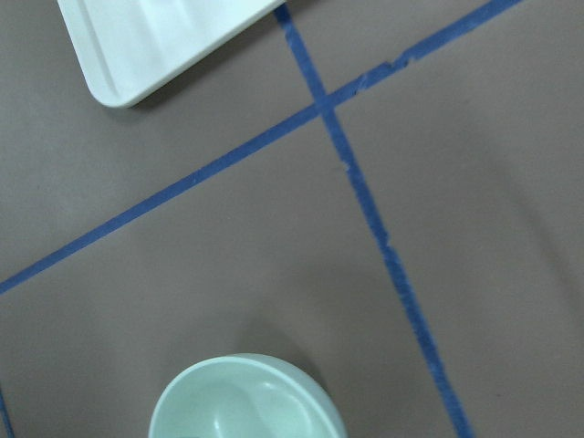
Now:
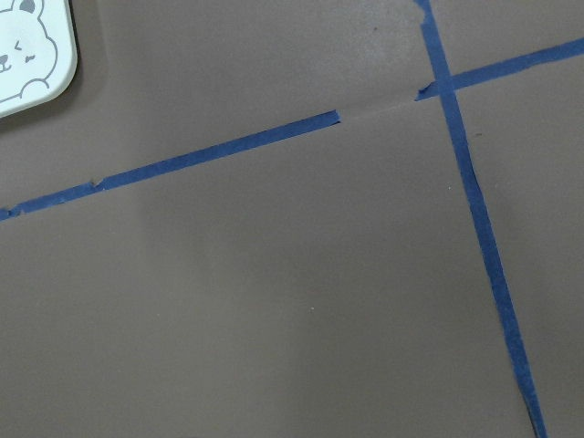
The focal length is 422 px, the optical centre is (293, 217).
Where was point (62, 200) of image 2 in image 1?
[473, 26]
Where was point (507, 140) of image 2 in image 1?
out of view
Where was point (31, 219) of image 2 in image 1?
[431, 64]
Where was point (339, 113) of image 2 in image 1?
out of view
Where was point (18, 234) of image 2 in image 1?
[415, 87]
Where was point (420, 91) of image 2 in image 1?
out of view
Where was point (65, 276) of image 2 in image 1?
[501, 119]
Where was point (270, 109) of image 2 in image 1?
out of view
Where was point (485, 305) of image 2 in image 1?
out of view
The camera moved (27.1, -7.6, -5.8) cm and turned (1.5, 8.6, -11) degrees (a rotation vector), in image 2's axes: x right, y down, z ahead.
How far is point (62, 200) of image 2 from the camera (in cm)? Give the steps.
In image 1: (473, 26)
Lens distortion: small
Without the rotation = (473, 26) rotated by (-1.5, -8.6, 11) degrees = (430, 79)
Shift in x = 430 - 62 = 368 px
Pixels from centre = 430 - 293 = 137 px
Depth = (focal length × move right - pixels from centre × move ahead) / shift = (422 × 27.1 - 137 × (-5.8)) / 368 = (11436.2 - (-794.6)) / 368 = 12230.8 / 368 = 33.2 cm
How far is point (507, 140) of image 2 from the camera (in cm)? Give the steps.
In image 1: out of view, so can't triangulate
Depth by eye ≈ 26.9 cm
